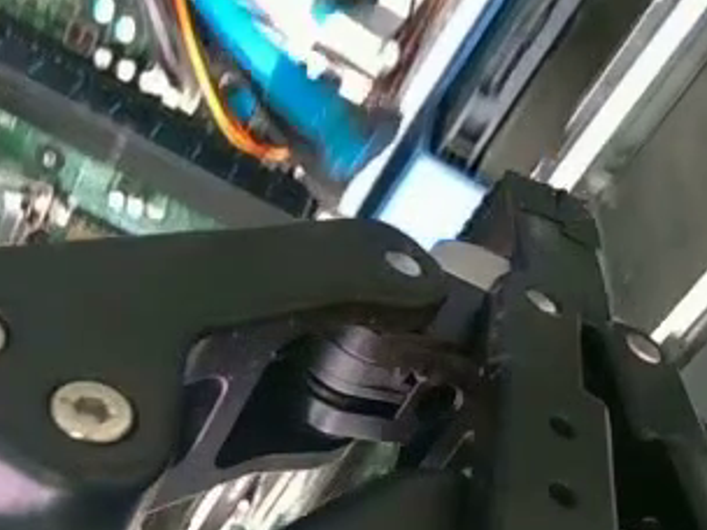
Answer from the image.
(1) As seen in the photo, which lies farther from the camera: the spot at pixel (538, 384) or the spot at pixel (601, 177)?
Solution: From the camera's viewpoint, the farther of the spot at pixel (538, 384) and the spot at pixel (601, 177) is the spot at pixel (601, 177).
(2) As seen in the photo, which lies farther from the camera: the spot at pixel (273, 208) or the spot at pixel (319, 96)?
Solution: From the camera's viewpoint, the farther of the spot at pixel (273, 208) and the spot at pixel (319, 96) is the spot at pixel (273, 208).
(3) As seen in the photo, which lies farther from the camera: the spot at pixel (550, 40) or the spot at pixel (343, 105)?
Solution: From the camera's viewpoint, the farther of the spot at pixel (550, 40) and the spot at pixel (343, 105) is the spot at pixel (550, 40).
